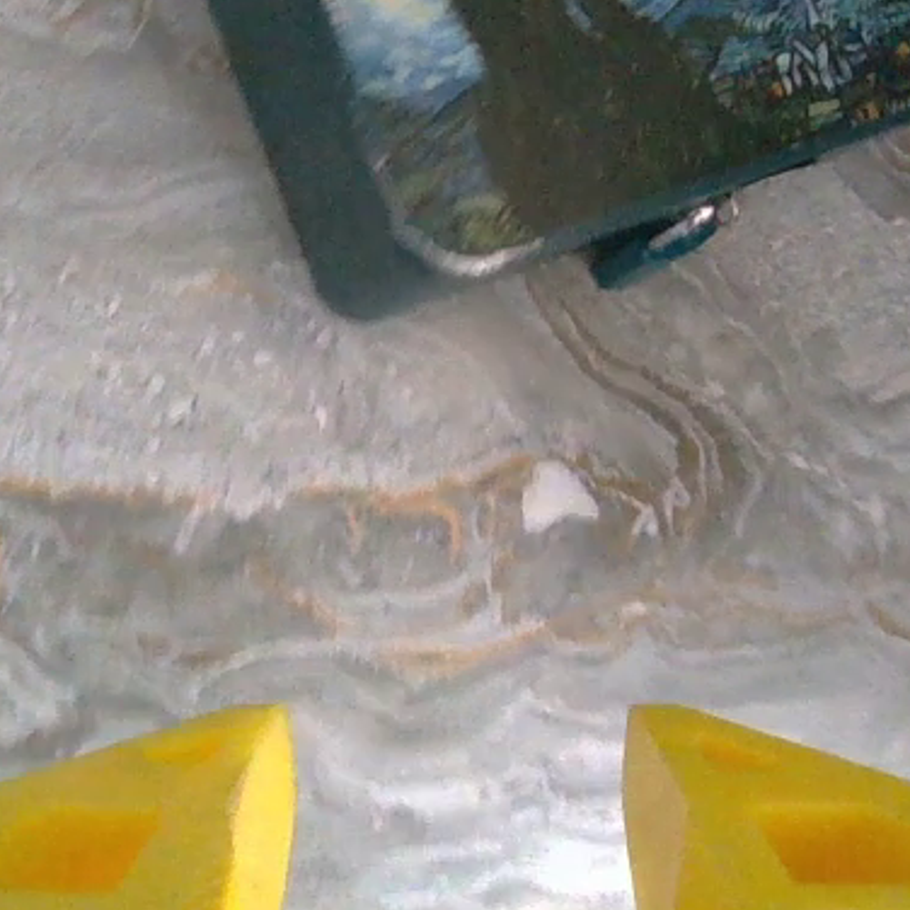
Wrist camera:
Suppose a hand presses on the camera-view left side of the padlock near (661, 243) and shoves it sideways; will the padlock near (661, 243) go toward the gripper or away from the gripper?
away from the gripper
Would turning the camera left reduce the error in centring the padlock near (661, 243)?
no
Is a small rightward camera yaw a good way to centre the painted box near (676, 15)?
yes
